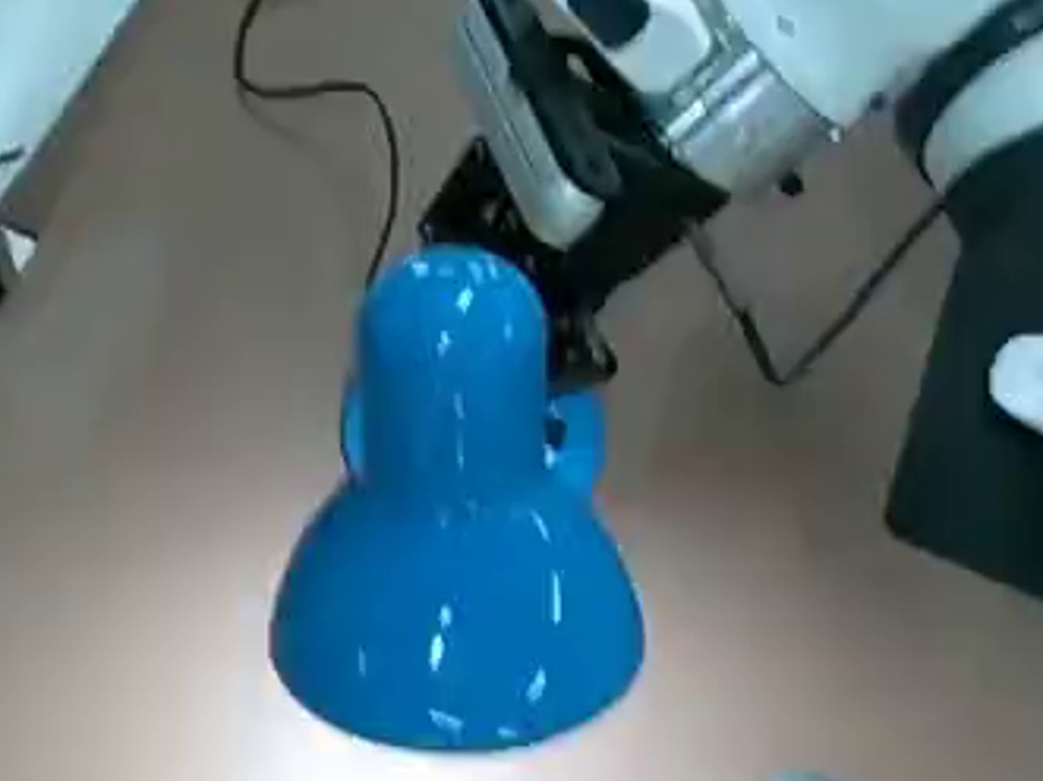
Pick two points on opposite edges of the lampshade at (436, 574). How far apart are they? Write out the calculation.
True span ≈ 12.1 cm
Endpoints: (356, 324), (494, 752)
Span in pixels = √((494 − 356)² + (752 − 324)²) = 450 px
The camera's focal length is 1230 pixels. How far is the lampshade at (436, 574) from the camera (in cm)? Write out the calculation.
Depth = focal length × true span / span in pixels = 1230 × 12.1 / 450 = 33.1 cm
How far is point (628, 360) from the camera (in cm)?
69.1
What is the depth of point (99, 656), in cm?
59.9
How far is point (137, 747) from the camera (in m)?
0.58
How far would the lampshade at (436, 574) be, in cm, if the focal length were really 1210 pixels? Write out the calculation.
Depth = focal length × true span / span in pixels = 1210 × 12.1 / 450 = 32.5 cm
